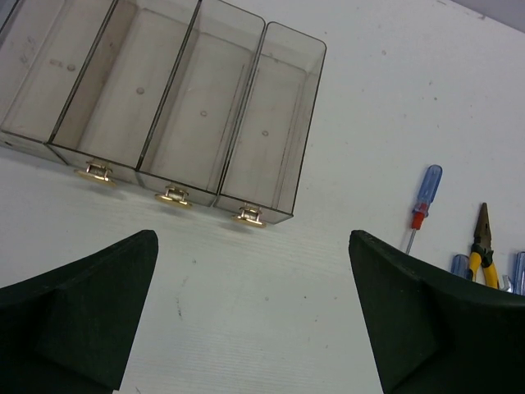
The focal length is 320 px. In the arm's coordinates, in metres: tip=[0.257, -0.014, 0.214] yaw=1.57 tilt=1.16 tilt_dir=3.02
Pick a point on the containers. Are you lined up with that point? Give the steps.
Containers: pixel (261, 89)
Going straight down, the gripper lands at: (208, 265)
Offset right in the image ≈ 0.059 m
Offset up in the image ≈ 0.224 m
Image right, in the arm's axes = (cos(yaw), sin(yaw)) = (cos(1.57), sin(1.57)) = (0.001, 1.000)
Image up, in the arm's axes = (-sin(yaw), cos(yaw)) = (-1.000, 0.001)
Move = offset right × image right + offset up × image up = 0.059 × (0.001, 1.000) + 0.224 × (-1.000, 0.001) = (-0.224, 0.059) m
Goal = tip + move = (0.257, -0.014) + (-0.224, 0.059) = (0.033, 0.045) m
Length of the move = √((-0.224)² + 0.059²) = 0.232 m
Lined up (within 0.02 m)? 0.232 ≥ 0.02, so no
